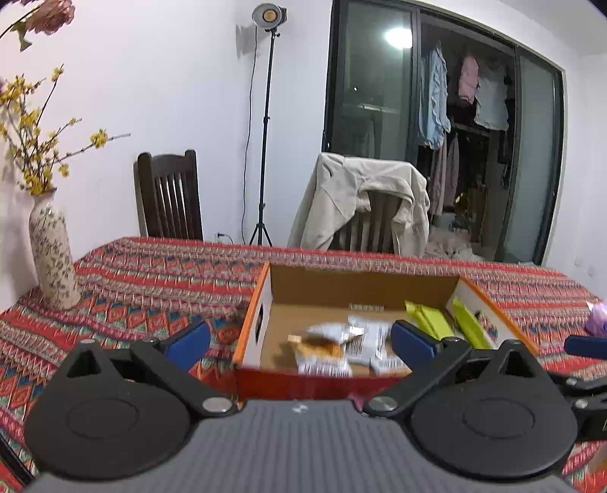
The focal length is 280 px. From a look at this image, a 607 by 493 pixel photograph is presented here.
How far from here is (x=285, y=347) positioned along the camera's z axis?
0.345 meters

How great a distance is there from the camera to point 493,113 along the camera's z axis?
7.373 ft

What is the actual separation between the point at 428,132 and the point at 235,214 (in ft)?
6.094

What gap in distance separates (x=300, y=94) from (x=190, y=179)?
1.045 metres

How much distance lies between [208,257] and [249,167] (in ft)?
4.119

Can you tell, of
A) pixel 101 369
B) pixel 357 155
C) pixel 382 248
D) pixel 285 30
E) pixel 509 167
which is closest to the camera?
pixel 101 369

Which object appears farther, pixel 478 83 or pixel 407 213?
pixel 478 83

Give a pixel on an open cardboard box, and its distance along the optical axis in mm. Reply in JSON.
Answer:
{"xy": [363, 283], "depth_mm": 429}

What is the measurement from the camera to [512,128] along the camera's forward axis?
2229mm

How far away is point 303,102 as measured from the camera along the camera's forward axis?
1.678 m

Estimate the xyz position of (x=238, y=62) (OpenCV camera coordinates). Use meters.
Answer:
(-0.387, -1.177, 1.449)

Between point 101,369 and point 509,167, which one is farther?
point 509,167

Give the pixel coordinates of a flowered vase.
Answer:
(52, 258)

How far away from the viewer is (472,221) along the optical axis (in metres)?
3.491

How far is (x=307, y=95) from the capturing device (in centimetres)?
166.9

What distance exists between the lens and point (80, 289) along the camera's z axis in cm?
39.5

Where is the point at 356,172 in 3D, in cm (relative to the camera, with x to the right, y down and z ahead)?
(23.1, -33.2, 114.0)

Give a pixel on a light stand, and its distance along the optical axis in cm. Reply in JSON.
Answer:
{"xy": [265, 125], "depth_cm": 163.8}

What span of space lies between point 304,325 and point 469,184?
12.516ft

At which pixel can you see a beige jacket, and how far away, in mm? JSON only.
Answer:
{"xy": [359, 205], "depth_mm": 1170}

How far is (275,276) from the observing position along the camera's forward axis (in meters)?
0.428
